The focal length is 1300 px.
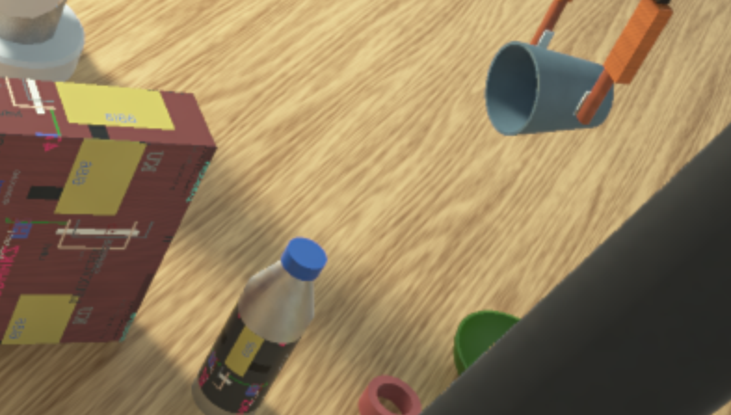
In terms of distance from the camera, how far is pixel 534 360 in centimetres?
33.9

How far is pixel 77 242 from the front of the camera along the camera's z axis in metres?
0.902

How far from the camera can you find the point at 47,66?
3.795 ft

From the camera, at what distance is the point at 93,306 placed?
0.961 m

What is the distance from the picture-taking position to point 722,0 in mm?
2046

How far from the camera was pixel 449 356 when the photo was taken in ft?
3.811

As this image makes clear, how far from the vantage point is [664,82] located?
1747mm

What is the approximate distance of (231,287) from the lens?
1.103 m
